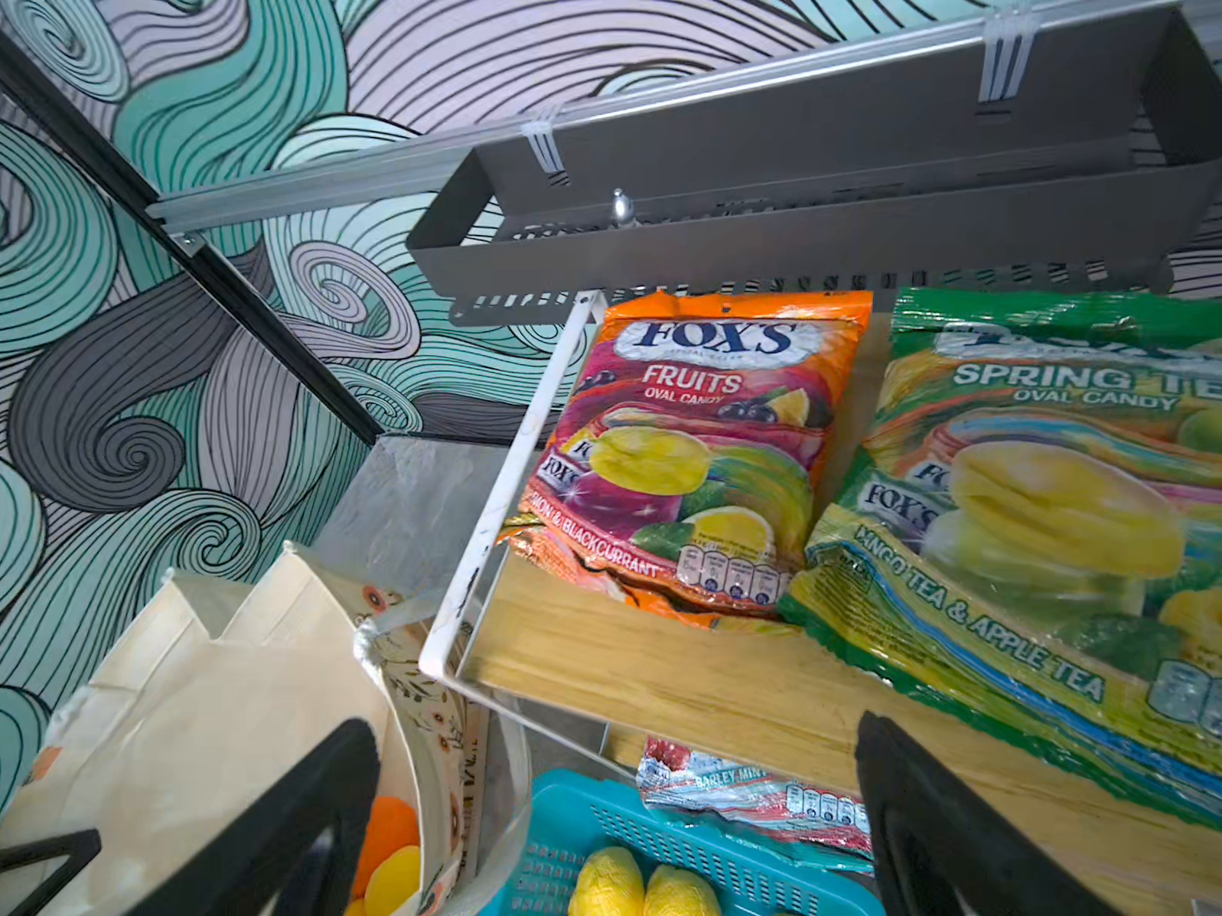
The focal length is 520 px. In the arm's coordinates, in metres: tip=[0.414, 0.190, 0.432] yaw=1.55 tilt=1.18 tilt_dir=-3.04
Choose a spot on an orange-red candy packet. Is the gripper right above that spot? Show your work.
Orange-red candy packet: pixel (690, 444)
Where the gripper would land: (745, 862)
Error right in the image ≈ 0.019 m (measured parallel to the ground, though from here the point appears left of the landing spot)
Error up in the image ≈ 0.109 m
Image right, in the arm's axes = (cos(yaw), sin(yaw)) = (cos(1.55), sin(1.55)) = (0.021, 1.000)
Image up, in the arm's axes = (-sin(yaw), cos(yaw)) = (-1.000, 0.021)
Move = error right * image right + error up * image up = 0.019 * (0.021, 1.000) + 0.109 * (-1.000, 0.021) = (-0.109, 0.021) m
Target = tip + move = (0.414, 0.190) + (-0.109, 0.021) = (0.305, 0.211) m
Distance to move = sqrt((-0.109)^2 + 0.021^2) = 0.111 m
Lined up (within 0.02 m)? 0.111 >= 0.02, so no
